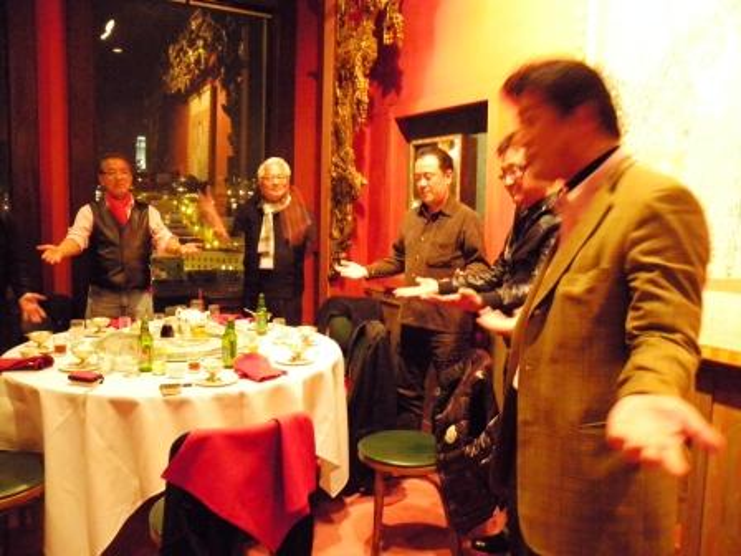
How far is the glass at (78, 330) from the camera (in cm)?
304.8
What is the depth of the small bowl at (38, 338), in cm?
287.5
